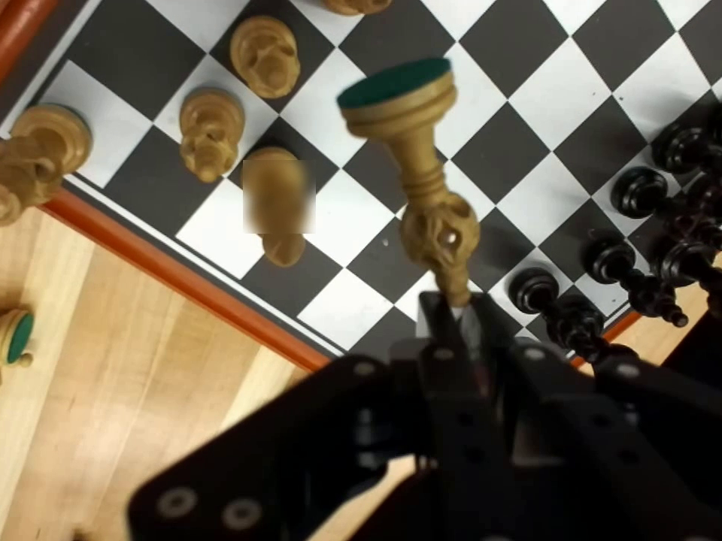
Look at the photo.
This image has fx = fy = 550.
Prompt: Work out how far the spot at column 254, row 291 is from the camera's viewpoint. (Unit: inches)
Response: 11.6 inches

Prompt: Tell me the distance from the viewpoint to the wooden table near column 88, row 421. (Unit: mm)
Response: 340 millimeters

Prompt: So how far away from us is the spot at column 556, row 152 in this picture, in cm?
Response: 29.0 centimeters

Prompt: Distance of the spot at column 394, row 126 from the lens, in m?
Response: 0.128 meters

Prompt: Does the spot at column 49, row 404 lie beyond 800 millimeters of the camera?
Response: No

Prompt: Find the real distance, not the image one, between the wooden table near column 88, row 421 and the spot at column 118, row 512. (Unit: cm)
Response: 8.5 centimeters

